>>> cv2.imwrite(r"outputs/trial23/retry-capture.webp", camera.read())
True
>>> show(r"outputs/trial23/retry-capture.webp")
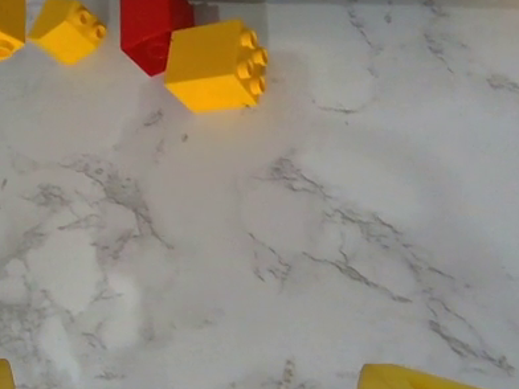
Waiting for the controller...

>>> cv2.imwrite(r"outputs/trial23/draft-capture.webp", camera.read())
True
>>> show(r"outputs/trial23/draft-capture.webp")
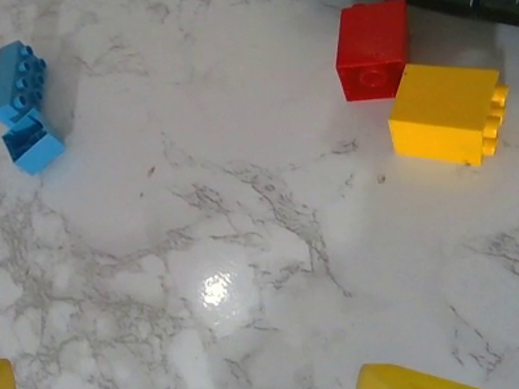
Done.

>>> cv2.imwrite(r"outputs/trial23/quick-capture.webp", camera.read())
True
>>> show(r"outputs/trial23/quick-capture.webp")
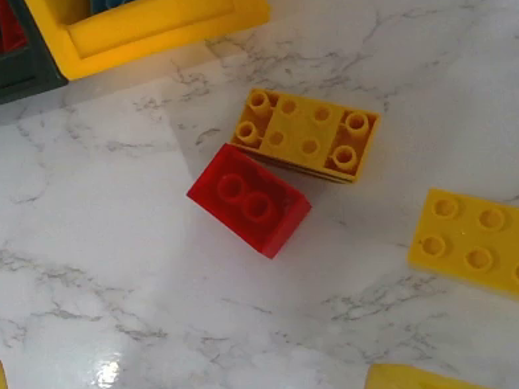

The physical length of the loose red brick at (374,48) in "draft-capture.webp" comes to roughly 4.8 centimetres.
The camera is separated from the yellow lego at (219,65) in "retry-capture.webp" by 24.7 centimetres.
